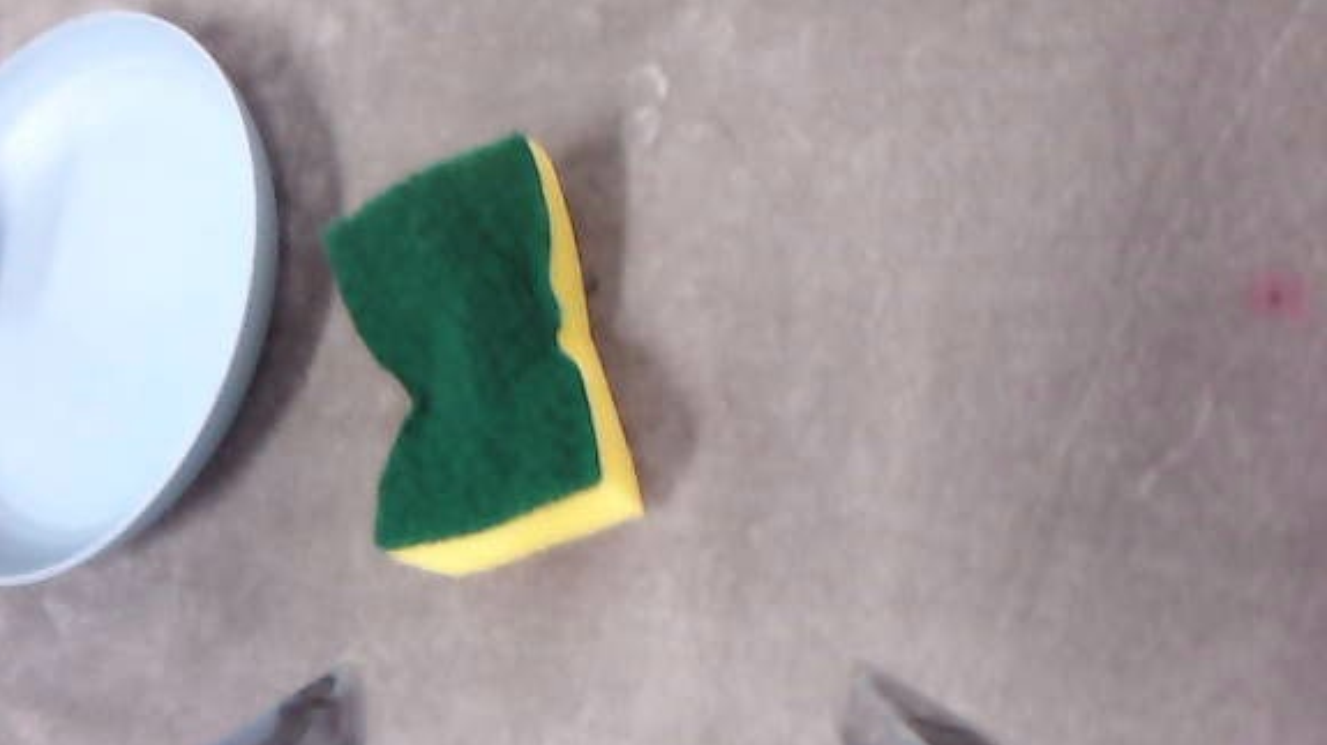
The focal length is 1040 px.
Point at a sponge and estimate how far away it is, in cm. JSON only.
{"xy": [476, 356], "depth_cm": 26.0}
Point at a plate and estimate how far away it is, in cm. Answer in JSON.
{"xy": [79, 287], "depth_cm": 38.2}
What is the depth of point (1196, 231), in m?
0.225
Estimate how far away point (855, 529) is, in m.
0.248
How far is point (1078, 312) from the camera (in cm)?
23.3
